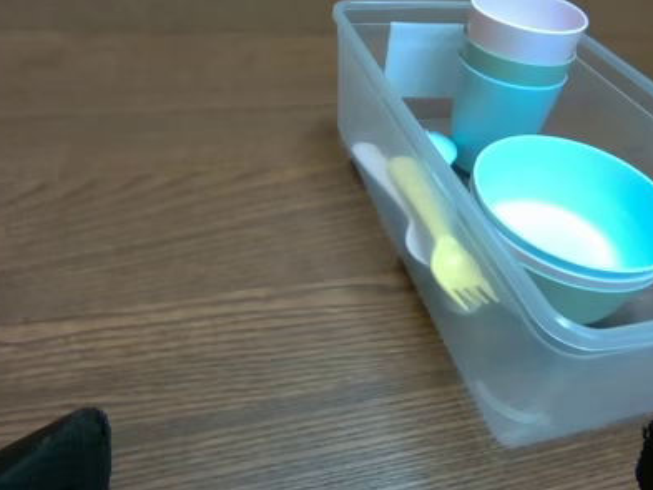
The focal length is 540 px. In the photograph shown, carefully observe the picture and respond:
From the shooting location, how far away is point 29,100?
0.44m

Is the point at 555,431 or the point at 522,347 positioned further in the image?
the point at 555,431

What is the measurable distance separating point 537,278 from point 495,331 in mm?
58

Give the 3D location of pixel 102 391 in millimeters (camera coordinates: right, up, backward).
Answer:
(-103, -68, -261)

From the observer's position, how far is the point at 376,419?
0.841 feet

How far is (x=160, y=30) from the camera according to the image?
560mm

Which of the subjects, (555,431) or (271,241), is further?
(271,241)

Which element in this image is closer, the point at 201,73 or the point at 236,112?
the point at 236,112

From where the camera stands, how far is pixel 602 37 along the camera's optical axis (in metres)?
0.67

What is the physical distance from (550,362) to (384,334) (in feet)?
0.40

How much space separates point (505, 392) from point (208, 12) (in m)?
0.49

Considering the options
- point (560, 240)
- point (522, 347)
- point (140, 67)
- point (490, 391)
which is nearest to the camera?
point (522, 347)

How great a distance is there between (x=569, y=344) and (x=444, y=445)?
0.10 meters

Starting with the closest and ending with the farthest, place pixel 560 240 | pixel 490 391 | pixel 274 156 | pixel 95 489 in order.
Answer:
pixel 95 489 < pixel 490 391 < pixel 560 240 < pixel 274 156

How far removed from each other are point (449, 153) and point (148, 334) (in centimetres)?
23.4

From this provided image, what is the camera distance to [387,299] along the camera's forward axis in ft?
1.03

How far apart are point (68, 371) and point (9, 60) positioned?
0.34 metres

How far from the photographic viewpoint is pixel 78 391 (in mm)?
260

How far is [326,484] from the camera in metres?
0.23

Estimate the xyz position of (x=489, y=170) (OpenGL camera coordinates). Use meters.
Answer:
(0.099, 0.045, -0.318)

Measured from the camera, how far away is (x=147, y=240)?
0.34 metres

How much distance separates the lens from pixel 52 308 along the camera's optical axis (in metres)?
0.29

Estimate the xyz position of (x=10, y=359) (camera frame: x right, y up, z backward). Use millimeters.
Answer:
(-149, -55, -270)
